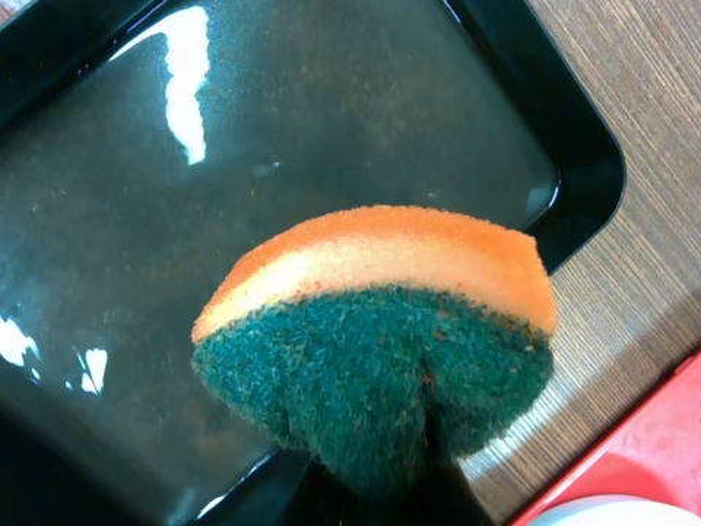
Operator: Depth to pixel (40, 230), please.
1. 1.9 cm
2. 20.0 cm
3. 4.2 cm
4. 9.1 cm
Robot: 2
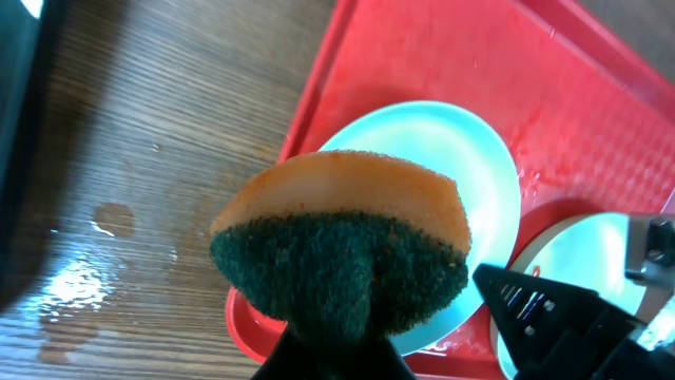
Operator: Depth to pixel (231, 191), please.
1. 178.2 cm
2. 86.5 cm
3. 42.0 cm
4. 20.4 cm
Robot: 4
